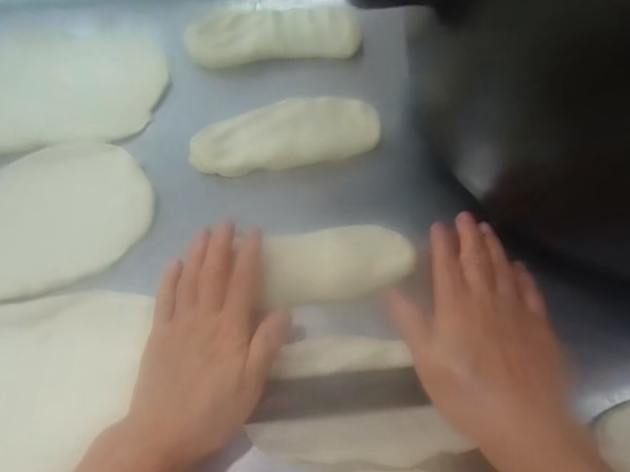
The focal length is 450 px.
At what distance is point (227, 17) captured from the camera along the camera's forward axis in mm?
439

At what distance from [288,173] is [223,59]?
13.6 centimetres

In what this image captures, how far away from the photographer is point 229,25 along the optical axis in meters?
0.435

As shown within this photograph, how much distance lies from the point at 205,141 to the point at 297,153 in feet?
0.268

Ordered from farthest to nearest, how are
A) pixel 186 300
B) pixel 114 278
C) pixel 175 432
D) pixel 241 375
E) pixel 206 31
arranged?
pixel 206 31 → pixel 114 278 → pixel 186 300 → pixel 241 375 → pixel 175 432

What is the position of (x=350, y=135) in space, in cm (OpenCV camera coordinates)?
(3.1, -8.8, 39.3)

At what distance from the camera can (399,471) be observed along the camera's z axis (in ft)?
0.967

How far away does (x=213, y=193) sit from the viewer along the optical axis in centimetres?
38.2

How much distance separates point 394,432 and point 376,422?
0.013m

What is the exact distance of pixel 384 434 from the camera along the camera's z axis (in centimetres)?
30.2

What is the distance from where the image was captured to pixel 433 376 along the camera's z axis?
0.280 metres

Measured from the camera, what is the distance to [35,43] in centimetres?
46.2

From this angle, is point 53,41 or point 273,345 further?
point 53,41

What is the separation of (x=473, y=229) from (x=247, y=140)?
7.90 inches

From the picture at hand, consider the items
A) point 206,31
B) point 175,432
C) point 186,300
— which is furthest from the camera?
point 206,31

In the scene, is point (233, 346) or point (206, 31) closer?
point (233, 346)

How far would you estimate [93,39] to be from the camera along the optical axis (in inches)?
18.19

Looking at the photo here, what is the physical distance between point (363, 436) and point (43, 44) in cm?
47.6

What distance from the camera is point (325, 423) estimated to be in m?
0.305

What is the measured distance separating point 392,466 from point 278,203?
0.716ft

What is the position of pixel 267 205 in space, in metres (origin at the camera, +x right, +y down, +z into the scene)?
(-0.041, -0.026, 0.386)

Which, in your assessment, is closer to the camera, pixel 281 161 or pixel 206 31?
pixel 281 161

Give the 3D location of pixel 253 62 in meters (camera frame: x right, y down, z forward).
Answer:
(-0.059, -0.167, 0.433)
